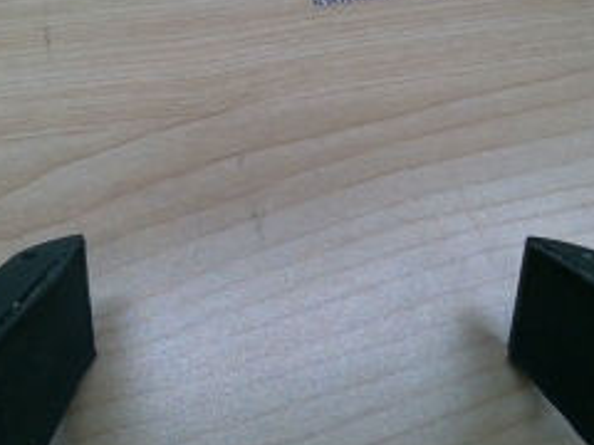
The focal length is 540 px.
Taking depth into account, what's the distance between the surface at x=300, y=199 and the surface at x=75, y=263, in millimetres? approximately 52mm
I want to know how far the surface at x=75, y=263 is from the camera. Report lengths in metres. approximately 0.083m
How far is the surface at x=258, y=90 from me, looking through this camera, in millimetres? approximately 133mm
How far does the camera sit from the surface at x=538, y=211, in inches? approximately 4.8in
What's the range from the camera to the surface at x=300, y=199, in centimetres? approximately 11.9cm
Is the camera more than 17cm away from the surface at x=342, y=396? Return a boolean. false
